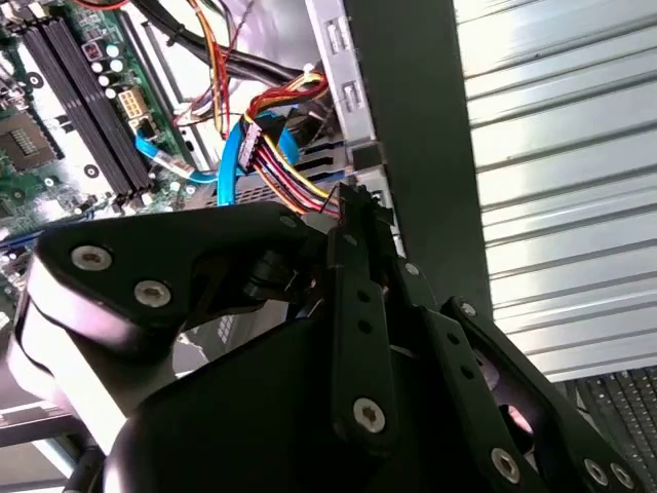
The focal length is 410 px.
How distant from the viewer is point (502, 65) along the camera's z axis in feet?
1.028

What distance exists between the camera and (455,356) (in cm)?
8.9

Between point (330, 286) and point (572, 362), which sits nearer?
point (330, 286)

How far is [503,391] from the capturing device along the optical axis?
0.341 ft

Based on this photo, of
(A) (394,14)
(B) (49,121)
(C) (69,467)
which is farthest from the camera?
(C) (69,467)

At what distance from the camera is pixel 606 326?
444mm

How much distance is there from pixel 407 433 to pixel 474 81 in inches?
12.36

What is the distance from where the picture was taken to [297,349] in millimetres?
80

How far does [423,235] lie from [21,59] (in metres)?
0.323

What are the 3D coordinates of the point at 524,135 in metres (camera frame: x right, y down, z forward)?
(0.167, -0.093, 0.342)

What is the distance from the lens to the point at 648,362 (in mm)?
467

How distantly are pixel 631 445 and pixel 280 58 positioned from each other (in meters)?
0.844

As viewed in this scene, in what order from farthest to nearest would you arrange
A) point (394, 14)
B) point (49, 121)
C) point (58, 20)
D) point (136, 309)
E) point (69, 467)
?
point (69, 467) > point (49, 121) > point (58, 20) > point (394, 14) > point (136, 309)

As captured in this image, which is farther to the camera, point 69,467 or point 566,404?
point 69,467

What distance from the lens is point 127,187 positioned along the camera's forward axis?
34.4cm

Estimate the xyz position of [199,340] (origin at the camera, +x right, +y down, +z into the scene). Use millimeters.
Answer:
(-79, 60, 253)

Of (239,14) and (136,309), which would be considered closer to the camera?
(136,309)

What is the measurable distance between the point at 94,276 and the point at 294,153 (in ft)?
0.582

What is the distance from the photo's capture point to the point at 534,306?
43.4 centimetres

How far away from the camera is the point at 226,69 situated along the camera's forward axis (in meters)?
0.260

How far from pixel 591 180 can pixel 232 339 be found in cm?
33.8

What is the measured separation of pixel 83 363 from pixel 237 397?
0.084 ft

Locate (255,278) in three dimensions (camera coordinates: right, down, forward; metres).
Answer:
(-0.019, 0.009, 0.108)
